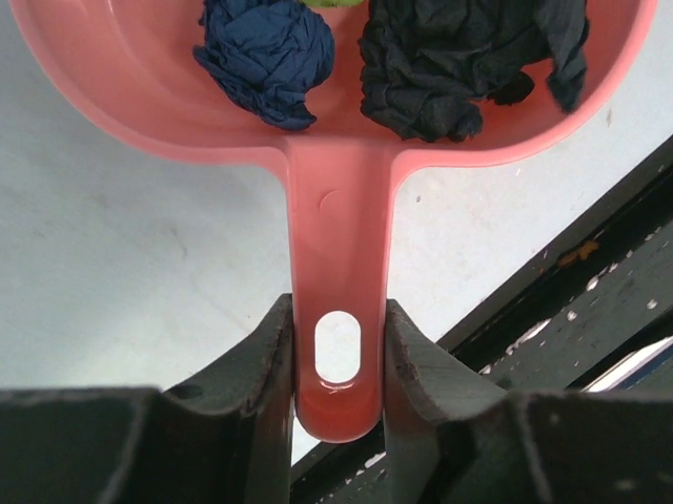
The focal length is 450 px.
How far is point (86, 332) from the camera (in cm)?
19.8
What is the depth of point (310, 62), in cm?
11.0
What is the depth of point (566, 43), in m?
0.100
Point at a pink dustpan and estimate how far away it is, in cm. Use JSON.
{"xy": [110, 46], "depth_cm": 11.7}
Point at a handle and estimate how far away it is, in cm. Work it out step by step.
Location: (340, 191)
Opposite edges: (339, 140), (339, 441)
Size in pixels = 441 − 140 = 301 px
Physical size ≈ 8.2 cm
Distance from the camera = focal length × physical size / size in pixels = 450 × 8.2 / 301 = 12.3 cm
